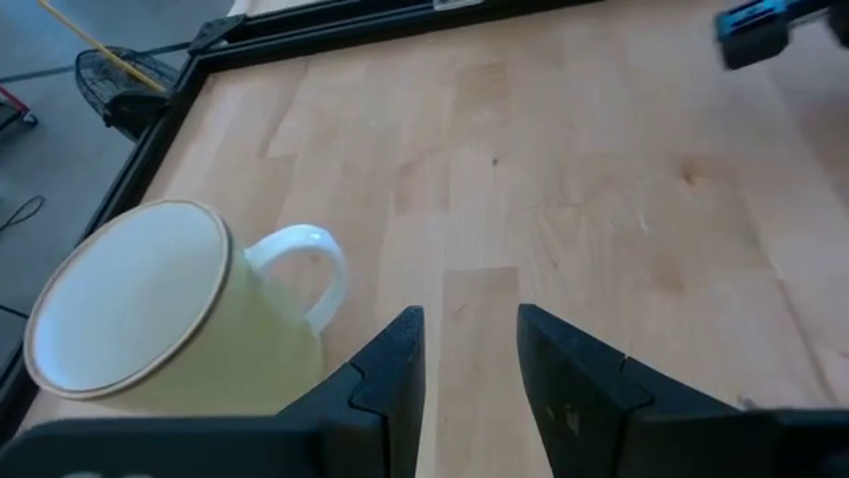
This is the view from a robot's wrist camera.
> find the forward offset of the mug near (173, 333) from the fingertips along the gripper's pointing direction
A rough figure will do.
0.05 m
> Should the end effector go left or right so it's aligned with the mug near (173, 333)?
left
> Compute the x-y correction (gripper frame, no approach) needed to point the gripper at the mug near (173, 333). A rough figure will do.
left by 0.11 m, down by 0.03 m
